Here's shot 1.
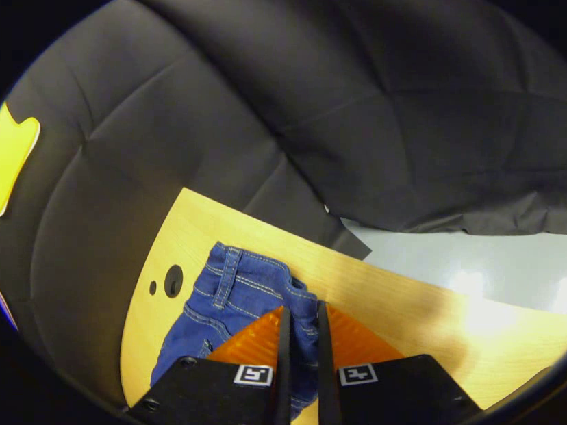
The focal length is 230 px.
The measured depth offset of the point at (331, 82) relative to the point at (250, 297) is 154 millimetres.
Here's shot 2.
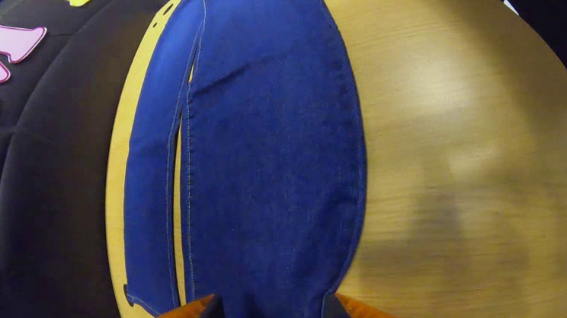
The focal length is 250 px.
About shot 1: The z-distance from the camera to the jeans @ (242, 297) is 155 millimetres.
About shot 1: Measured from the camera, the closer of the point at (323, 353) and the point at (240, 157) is the point at (323, 353).
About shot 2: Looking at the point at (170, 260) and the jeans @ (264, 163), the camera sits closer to the jeans @ (264, 163).
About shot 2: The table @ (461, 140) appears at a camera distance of 114 millimetres.
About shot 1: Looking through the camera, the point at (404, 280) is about 117 millimetres away.
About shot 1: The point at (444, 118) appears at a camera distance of 252 millimetres.
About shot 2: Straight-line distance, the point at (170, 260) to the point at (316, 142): 219 millimetres.
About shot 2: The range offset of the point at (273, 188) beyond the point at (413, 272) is 62 millimetres.
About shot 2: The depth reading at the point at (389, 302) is 114 millimetres.
